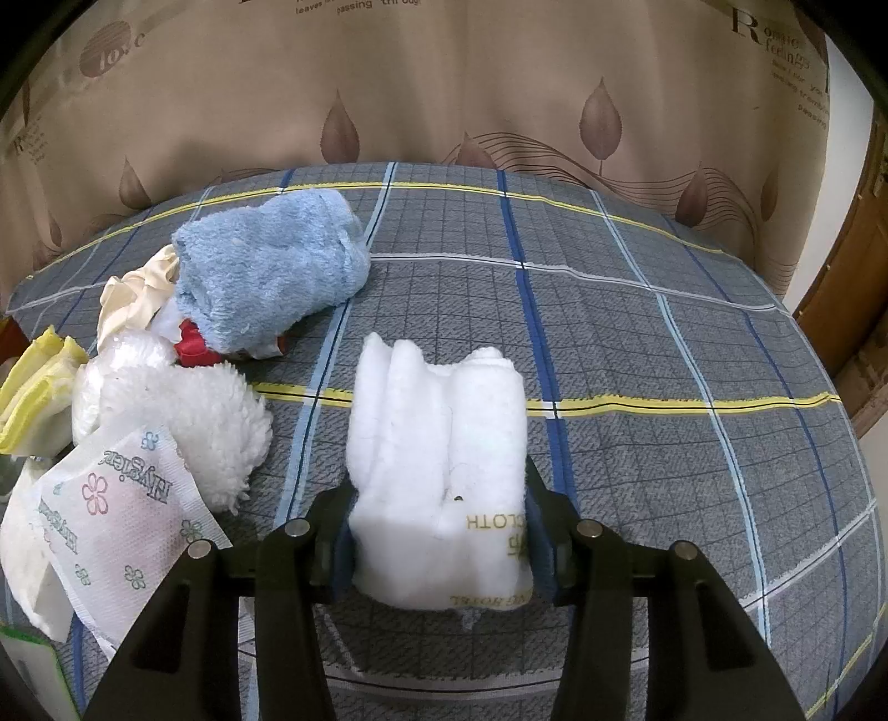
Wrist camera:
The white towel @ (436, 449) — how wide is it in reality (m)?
0.05 m
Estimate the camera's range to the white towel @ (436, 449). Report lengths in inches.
4 in
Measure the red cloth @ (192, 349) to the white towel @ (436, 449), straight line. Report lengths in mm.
112 mm
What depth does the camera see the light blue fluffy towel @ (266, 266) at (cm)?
12 cm
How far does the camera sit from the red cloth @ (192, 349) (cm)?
12 cm
